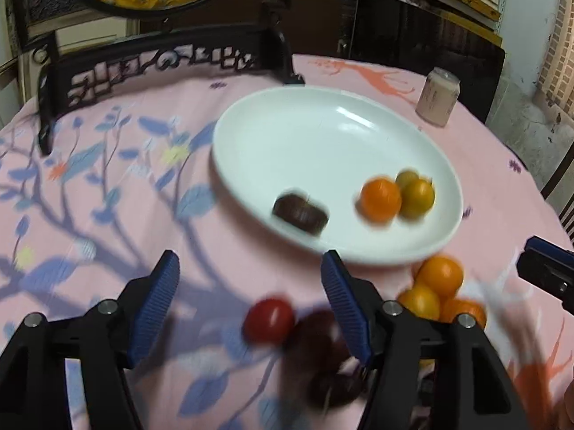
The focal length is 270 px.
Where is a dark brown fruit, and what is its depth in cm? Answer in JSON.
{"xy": [300, 210], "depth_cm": 18.5}
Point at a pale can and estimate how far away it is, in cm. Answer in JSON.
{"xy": [437, 102], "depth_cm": 35.8}
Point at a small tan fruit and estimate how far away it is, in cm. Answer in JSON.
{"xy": [406, 177], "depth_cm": 22.5}
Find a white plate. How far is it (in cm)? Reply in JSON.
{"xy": [306, 133], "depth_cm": 30.7}
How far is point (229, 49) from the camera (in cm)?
39.9
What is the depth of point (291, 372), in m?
0.13
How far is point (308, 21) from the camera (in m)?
0.96
